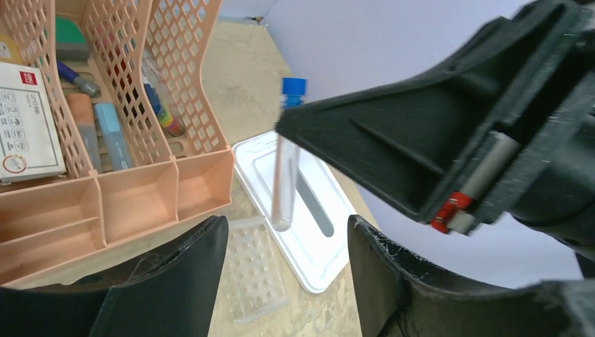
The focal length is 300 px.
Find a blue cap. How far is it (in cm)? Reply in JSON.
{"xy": [294, 84], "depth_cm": 14.8}
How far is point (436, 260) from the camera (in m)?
0.69
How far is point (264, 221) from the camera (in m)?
0.49
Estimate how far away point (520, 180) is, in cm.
11.7
